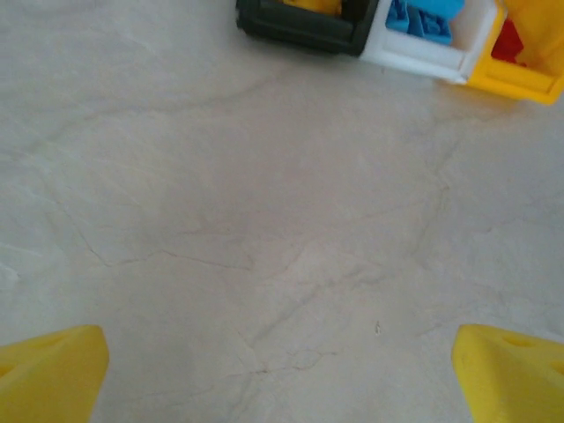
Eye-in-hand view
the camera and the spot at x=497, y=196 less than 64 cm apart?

Yes.

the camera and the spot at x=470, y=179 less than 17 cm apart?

No.

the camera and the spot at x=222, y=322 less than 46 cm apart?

Yes.

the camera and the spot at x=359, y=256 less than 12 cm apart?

No.

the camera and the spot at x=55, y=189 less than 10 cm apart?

No.

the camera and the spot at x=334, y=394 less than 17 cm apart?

No.

